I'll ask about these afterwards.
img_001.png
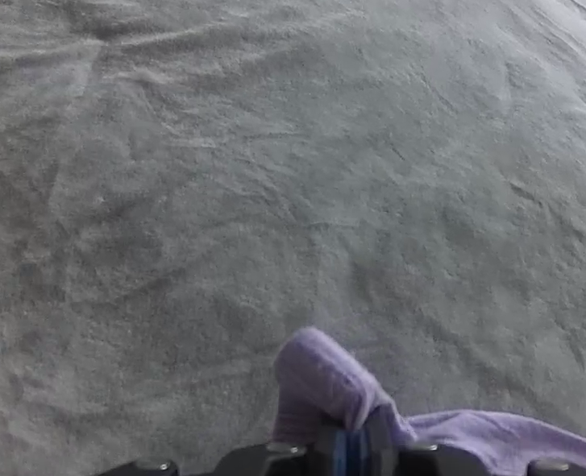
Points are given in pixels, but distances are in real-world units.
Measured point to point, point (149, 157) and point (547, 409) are 20.5 centimetres apart.
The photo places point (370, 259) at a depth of 26.1 centimetres.
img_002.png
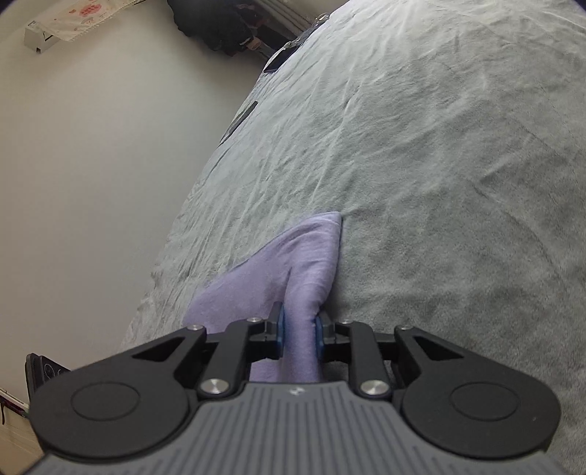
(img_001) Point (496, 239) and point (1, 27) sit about 28.3 centimetres from each other.
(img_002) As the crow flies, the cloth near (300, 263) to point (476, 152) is 12.2 centimetres.
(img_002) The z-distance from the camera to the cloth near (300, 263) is 15.7 centimetres.
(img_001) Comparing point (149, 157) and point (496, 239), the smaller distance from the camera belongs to point (149, 157).
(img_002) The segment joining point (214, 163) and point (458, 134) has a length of 84.1 centimetres.
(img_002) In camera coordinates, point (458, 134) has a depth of 13.9 centimetres.
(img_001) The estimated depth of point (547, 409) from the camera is 23.8 centimetres.
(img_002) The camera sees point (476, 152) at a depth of 12.3 centimetres.
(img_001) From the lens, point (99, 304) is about 21.1 centimetres away.
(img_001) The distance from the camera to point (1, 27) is 28.0 centimetres.
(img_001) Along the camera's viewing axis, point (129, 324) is 20.9 centimetres out.
